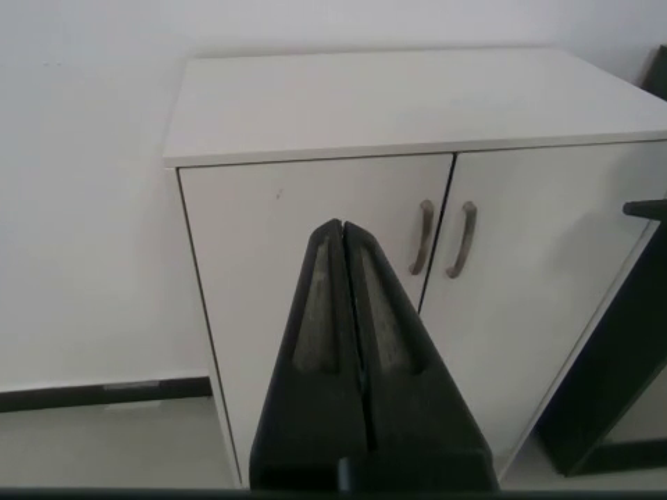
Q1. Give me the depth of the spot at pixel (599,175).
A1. 48.5 centimeters.

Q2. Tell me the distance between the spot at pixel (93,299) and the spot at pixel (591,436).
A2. 99.4 centimeters.

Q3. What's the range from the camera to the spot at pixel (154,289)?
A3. 83.7 centimeters.

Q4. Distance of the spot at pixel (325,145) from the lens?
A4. 41.0 centimeters.

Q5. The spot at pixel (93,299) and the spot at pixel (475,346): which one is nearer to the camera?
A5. The spot at pixel (475,346).

